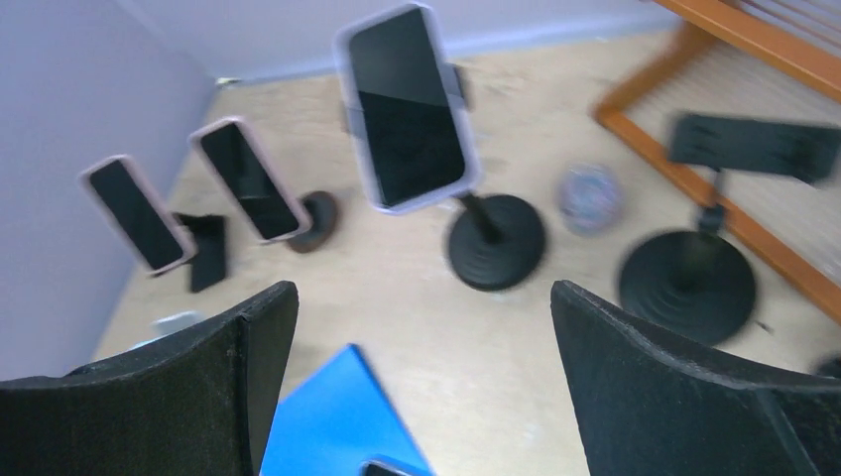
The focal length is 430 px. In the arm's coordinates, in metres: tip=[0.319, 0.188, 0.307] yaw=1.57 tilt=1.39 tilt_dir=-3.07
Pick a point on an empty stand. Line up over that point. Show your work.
Empty stand: at (688, 279)
Where the gripper would land: (554, 398)
Offset right in the picture ≈ 0.126 m
Offset up in the picture ≈ 0.081 m
Picture right, in the arm's axes = (cos(yaw), sin(yaw)) = (cos(1.57), sin(1.57)) = (0.001, 1.000)
Picture up, in the arm's axes = (-sin(yaw), cos(yaw)) = (-1.000, 0.001)
Move = offset right × picture right + offset up × picture up = 0.126 × (0.001, 1.000) + 0.081 × (-1.000, 0.001) = (-0.081, 0.126) m
New position = tip + move = (0.319, 0.188) + (-0.081, 0.126) = (0.238, 0.314) m
Length of the move = √((-0.081)² + 0.126²) = 0.150 m
Lined up before moving (within 0.02 m)? 0.150 ≥ 0.02, so no
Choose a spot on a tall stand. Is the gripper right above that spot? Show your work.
Tall stand: at (494, 242)
Where the gripper would land: (554, 398)
Offset right in the picture ≈ -0.038 m
Offset up in the picture ≈ 0.158 m
Picture right, in the arm's axes = (cos(yaw), sin(yaw)) = (cos(1.57), sin(1.57)) = (0.001, 1.000)
Picture up, in the arm's axes = (-sin(yaw), cos(yaw)) = (-1.000, 0.001)
Move = offset right × picture right + offset up × picture up = -0.038 × (0.001, 1.000) + 0.158 × (-1.000, 0.001) = (-0.158, -0.038) m
New position = tip + move = (0.319, 0.188) + (-0.158, -0.038) = (0.161, 0.150) m
Length of the move = √((-0.158)² + (-0.038)²) = 0.163 m
Lined up (within 0.02 m)? 0.163 ≥ 0.02, so no
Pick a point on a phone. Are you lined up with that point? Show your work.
Phone: at (407, 107)
Where the gripper would land: (554, 398)
Offset right in the picture ≈ -0.044 m
Offset up in the picture ≈ 0.167 m
Picture right, in the arm's axes = (cos(yaw), sin(yaw)) = (cos(1.57), sin(1.57)) = (0.001, 1.000)
Picture up, in the arm's axes = (-sin(yaw), cos(yaw)) = (-1.000, 0.001)
Move = offset right × picture right + offset up × picture up = -0.044 × (0.001, 1.000) + 0.167 × (-1.000, 0.001) = (-0.167, -0.044) m
New position = tip + move = (0.319, 0.188) + (-0.167, -0.044) = (0.152, 0.144) m
Length of the move = √((-0.167)² + (-0.044)²) = 0.173 m
Lined up (within 0.02 m)? 0.173 ≥ 0.02, so no
